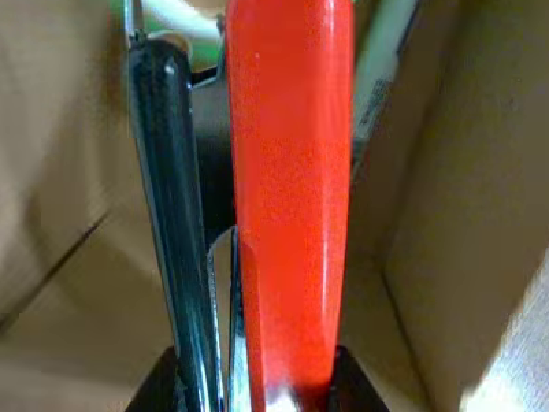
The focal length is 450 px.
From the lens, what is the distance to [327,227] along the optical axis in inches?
2.46

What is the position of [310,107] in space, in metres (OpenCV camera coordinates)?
(0.004, -0.012, 0.055)

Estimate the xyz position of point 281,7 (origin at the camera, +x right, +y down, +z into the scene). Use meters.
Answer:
(0.001, -0.022, 0.050)

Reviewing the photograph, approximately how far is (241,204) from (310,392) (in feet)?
0.118

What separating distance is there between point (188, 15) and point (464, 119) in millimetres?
111

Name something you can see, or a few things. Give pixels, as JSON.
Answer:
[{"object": "cardboard wall", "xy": [507, 169]}]

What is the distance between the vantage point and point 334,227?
6.3cm

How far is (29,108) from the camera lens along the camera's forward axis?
0.191m

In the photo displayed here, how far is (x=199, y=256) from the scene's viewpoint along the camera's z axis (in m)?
0.064

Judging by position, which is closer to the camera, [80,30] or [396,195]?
[80,30]

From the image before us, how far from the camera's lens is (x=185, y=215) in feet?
0.200

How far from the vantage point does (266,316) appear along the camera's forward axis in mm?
69

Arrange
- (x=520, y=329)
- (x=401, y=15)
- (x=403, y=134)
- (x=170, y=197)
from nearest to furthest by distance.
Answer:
(x=170, y=197) → (x=401, y=15) → (x=403, y=134) → (x=520, y=329)

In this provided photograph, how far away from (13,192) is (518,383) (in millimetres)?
279

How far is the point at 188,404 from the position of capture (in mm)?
77

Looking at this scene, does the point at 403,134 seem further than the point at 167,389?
Yes

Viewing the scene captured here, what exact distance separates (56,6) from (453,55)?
0.157 meters

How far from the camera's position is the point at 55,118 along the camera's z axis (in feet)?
0.632
